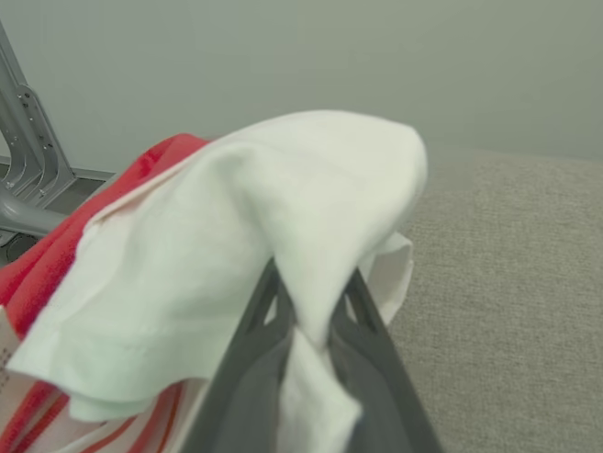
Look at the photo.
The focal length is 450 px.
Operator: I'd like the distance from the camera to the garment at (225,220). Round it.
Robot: The camera is 10 centimetres from the garment at (225,220).
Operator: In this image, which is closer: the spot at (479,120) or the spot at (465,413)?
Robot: Should be the spot at (465,413).
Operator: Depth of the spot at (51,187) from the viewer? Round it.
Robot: The spot at (51,187) sits about 82 centimetres away.
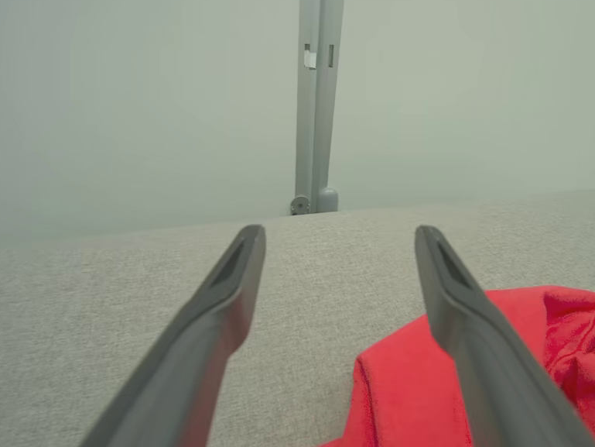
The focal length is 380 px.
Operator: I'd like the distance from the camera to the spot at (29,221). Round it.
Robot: The camera is 61 centimetres from the spot at (29,221).
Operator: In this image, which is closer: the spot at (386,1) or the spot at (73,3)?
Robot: Should be the spot at (73,3).
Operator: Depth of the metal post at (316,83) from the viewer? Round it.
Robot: The metal post at (316,83) sits about 62 centimetres away.
